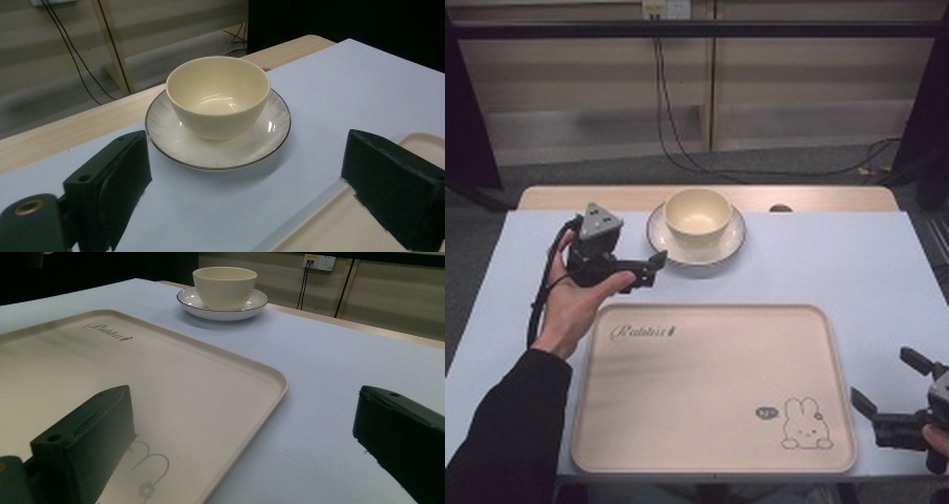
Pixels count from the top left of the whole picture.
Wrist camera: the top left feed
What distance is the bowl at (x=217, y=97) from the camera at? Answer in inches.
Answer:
The depth is 13.3 inches.
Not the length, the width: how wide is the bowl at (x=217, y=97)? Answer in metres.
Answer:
Around 0.119 metres across.
